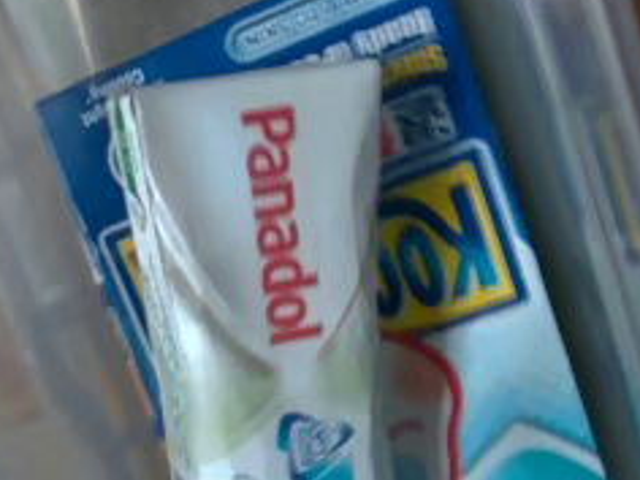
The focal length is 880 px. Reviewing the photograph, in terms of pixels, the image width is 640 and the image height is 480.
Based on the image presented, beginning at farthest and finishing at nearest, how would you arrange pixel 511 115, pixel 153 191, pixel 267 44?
pixel 511 115 > pixel 267 44 > pixel 153 191

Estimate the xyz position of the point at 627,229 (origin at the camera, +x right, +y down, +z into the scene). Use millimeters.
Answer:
(80, -2, 251)

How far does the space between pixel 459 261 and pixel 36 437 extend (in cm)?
14.2

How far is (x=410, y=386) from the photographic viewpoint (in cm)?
22.2

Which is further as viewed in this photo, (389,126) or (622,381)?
(622,381)

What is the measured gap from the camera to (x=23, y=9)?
0.243 m

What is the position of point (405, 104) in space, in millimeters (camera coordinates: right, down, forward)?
(18, -30, 212)

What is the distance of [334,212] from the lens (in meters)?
0.193

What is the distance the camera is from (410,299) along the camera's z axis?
0.719 ft

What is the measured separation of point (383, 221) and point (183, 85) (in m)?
0.061

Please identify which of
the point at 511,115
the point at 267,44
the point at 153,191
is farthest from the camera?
the point at 511,115

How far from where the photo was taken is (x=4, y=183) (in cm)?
25.1

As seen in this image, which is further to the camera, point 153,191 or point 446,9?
point 446,9

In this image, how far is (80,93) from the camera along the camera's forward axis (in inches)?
7.65

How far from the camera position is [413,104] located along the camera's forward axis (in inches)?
8.34

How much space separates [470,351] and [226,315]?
2.57 inches

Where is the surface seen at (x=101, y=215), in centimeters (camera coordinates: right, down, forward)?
(-5.0, -0.6, 19.6)

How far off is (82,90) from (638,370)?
169mm

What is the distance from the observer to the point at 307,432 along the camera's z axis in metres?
0.200

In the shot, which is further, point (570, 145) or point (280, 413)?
point (570, 145)

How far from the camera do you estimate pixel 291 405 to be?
0.649 ft

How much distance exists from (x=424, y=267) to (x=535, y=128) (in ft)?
0.183

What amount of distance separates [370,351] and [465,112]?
2.30 inches
